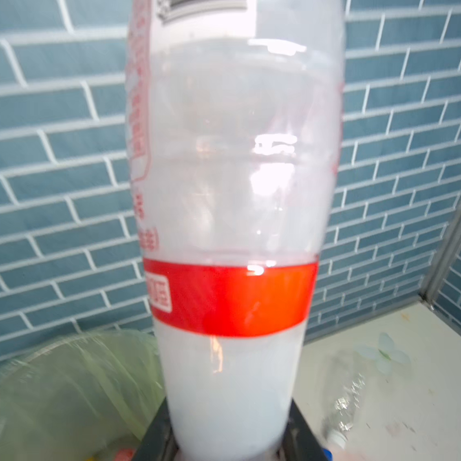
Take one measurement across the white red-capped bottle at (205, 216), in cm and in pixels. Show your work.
Physical size ≈ 4.3 cm
Edges: (135, 216), (327, 216)
Size in pixels = 327 − 135 = 192 px
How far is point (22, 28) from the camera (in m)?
0.278
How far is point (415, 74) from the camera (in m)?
0.452
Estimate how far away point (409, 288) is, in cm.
80.7
